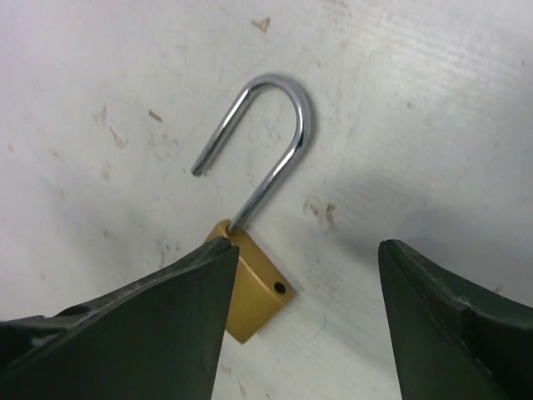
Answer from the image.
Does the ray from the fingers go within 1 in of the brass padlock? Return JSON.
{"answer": false}

